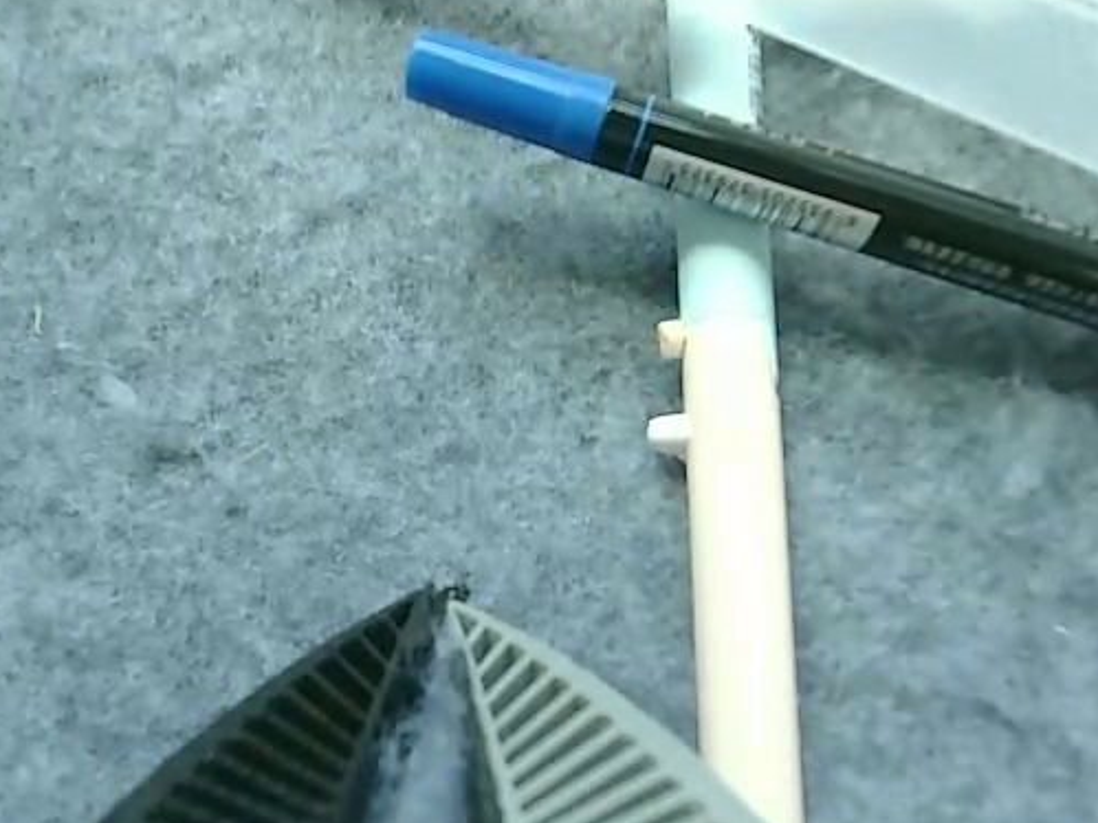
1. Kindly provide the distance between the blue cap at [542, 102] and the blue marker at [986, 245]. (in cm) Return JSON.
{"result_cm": 5.5}
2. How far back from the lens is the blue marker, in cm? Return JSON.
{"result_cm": 11.7}
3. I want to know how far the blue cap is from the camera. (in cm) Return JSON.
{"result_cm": 12.0}
